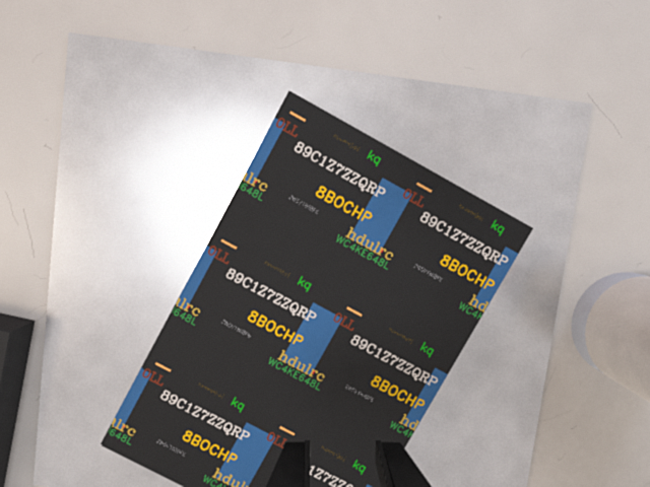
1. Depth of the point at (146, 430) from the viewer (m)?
0.249
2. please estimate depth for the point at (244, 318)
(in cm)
24.4
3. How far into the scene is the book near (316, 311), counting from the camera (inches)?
9.6
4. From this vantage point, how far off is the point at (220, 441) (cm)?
25.0
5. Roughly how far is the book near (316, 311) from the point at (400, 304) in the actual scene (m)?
0.039
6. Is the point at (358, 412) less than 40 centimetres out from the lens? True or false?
True.
